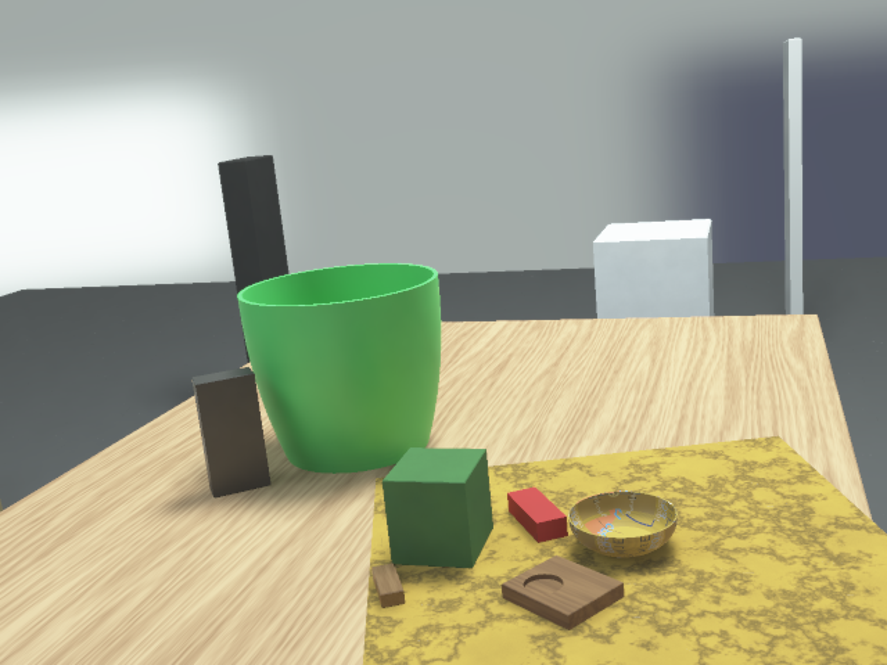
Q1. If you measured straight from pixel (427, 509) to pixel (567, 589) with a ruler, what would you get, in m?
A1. 0.14 m

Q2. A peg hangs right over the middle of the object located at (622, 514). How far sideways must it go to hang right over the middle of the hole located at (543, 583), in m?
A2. 0.11 m

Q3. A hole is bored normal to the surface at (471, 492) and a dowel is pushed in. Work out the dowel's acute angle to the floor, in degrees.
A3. 1°

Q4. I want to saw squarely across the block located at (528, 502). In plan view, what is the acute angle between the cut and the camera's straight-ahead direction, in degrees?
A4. 73°

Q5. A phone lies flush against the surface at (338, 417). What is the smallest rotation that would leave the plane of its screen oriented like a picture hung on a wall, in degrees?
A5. 11°

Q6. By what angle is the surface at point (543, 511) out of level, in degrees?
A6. 0°

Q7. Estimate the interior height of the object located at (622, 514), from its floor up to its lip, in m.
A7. 0.03 m

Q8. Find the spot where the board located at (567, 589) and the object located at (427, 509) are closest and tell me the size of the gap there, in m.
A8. 0.06 m

